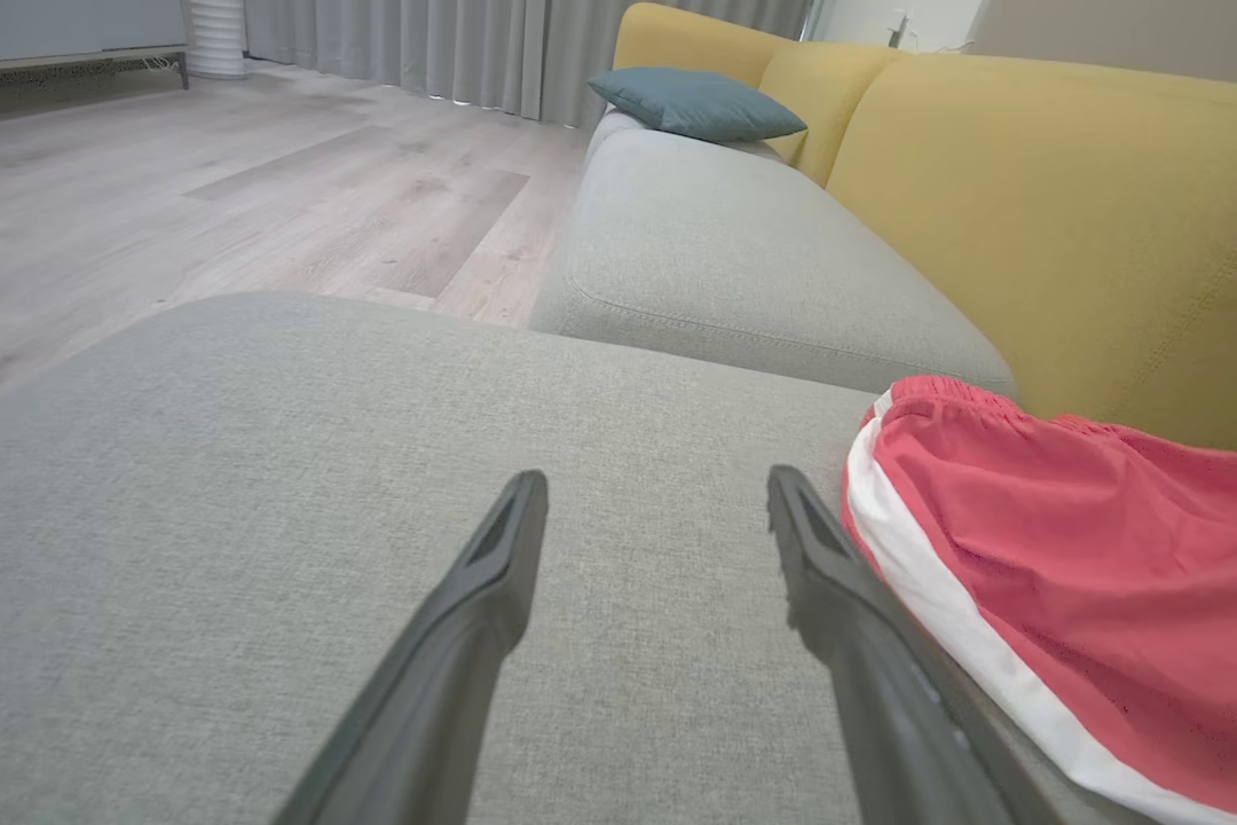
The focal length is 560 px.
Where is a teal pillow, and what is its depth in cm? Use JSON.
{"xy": [696, 104], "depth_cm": 147.7}
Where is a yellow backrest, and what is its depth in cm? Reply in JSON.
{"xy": [1140, 213], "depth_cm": 57.3}
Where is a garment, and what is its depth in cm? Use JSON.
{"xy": [1160, 545], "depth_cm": 25.3}
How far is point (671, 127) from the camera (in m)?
1.44
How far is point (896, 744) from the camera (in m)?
0.06
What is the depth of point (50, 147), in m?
1.42
